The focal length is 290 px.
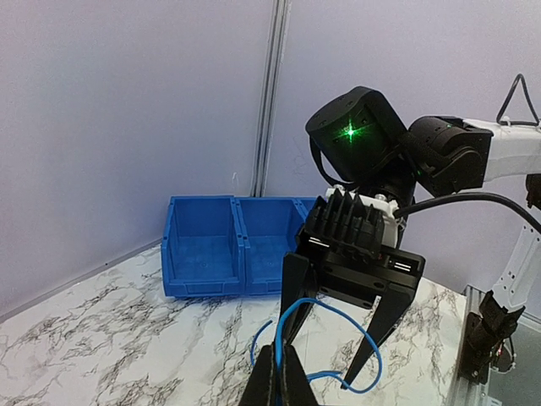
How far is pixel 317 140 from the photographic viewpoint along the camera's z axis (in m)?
0.225

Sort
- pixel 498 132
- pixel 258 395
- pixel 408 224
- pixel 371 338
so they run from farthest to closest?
1. pixel 408 224
2. pixel 498 132
3. pixel 371 338
4. pixel 258 395

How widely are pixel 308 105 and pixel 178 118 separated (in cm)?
36.7

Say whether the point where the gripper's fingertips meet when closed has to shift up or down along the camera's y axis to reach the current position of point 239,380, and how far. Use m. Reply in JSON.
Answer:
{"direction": "down", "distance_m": 0.214}

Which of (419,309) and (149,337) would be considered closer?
(149,337)

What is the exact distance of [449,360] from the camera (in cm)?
43.1

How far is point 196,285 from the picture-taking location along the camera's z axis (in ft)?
1.620

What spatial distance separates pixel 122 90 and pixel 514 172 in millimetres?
638

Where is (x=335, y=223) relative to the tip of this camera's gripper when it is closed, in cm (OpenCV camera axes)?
(4.0, -4.3, 10.2)

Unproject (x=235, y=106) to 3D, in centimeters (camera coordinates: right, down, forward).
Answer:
(-11.2, -28.2, 74.8)

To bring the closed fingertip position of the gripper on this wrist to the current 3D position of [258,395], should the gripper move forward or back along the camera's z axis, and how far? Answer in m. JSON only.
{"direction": "back", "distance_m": 0.031}

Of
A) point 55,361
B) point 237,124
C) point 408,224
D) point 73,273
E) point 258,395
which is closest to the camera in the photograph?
point 258,395

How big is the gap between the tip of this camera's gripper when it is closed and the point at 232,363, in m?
0.384

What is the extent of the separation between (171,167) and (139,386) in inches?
19.12

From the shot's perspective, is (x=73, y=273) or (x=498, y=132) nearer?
(x=498, y=132)

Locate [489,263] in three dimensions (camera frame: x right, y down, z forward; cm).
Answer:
(55.6, 14.2, 59.0)

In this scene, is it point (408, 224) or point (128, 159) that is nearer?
point (128, 159)

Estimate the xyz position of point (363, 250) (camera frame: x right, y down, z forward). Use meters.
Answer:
(0.059, 0.028, 0.184)

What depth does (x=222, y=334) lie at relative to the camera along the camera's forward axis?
46.4 centimetres

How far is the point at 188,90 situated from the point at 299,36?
361 mm

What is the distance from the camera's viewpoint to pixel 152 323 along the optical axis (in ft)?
1.499

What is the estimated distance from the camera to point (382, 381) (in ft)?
1.311

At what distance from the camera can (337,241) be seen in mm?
192

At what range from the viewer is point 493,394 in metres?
0.351

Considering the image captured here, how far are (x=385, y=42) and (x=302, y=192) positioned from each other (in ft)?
1.654

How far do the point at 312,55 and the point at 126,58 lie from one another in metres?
0.491

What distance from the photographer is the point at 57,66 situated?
0.347 meters
